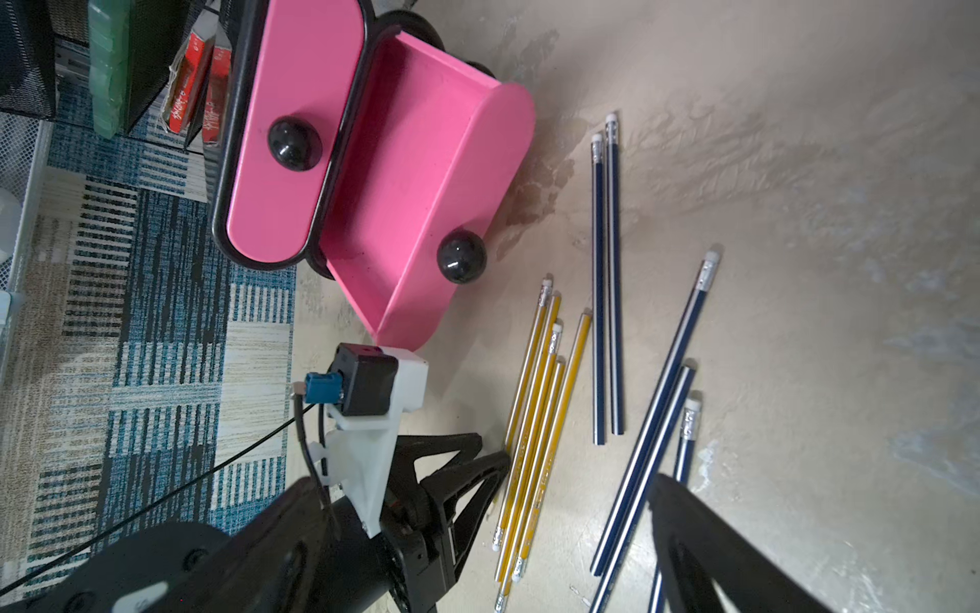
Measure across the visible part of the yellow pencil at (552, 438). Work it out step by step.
Physical size ≈ 19.4 cm
Endpoints: (515, 580), (587, 309)
Size in the image = √((587 - 515)² + (580 - 309)²) = 280 px
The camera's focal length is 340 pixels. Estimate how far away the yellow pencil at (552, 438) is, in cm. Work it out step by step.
Depth = focal length × physical size / size in the image = 340 × 19.4 / 280 = 23.6 cm
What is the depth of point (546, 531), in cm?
24.4
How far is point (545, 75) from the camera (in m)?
0.277
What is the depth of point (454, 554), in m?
0.205
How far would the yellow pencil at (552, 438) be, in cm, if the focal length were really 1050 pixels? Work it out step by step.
Depth = focal length × physical size / size in the image = 1050 × 19.4 / 280 = 72.8 cm
